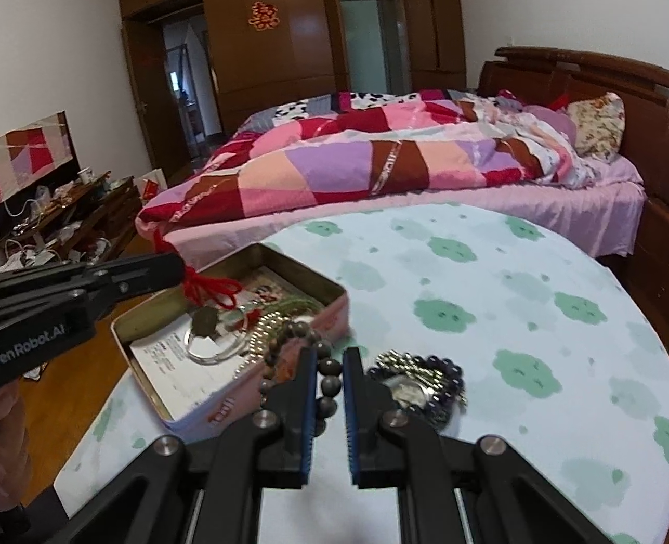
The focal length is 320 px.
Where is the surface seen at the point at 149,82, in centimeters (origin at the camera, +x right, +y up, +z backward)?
(-207.6, 216.8, -270.0)

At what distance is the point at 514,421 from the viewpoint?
0.672ft

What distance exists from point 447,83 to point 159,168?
10.874 feet

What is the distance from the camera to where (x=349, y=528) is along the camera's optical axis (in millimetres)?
160

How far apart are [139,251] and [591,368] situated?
222.7 cm

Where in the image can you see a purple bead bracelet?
[443, 375]

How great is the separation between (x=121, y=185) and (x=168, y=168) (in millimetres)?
1580

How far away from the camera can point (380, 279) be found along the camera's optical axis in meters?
0.374

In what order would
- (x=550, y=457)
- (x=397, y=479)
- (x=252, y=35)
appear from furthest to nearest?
1. (x=252, y=35)
2. (x=550, y=457)
3. (x=397, y=479)

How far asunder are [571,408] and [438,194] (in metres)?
0.799

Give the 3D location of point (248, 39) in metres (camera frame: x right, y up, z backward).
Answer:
(-0.831, 2.318, -2.468)

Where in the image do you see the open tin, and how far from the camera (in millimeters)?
(225, 402), 213 millimeters

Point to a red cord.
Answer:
(208, 288)

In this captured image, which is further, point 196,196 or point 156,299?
point 196,196

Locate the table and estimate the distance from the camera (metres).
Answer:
(516, 318), 0.291 metres

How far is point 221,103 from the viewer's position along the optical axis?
2847 millimetres

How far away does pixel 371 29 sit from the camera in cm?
308.2

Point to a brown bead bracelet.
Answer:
(327, 369)

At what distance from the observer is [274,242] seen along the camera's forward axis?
1.494 feet

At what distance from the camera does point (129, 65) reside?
227.6 cm

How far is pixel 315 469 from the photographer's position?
7.87 inches

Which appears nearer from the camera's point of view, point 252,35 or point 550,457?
point 550,457
